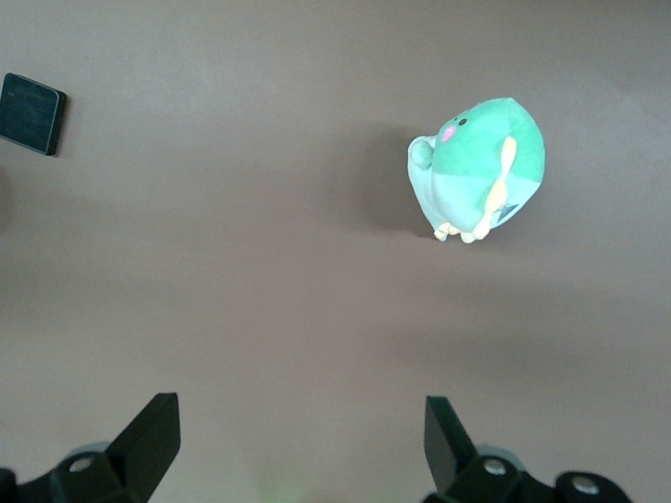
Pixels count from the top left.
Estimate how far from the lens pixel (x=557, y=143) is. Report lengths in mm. approx. 533 mm
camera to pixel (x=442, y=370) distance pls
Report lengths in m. approx. 0.596 m
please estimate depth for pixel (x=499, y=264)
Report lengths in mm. approx. 565 mm
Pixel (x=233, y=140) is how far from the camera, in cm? approx. 54.8 cm
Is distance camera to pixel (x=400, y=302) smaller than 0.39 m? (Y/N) N
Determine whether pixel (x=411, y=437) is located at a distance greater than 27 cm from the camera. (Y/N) Y
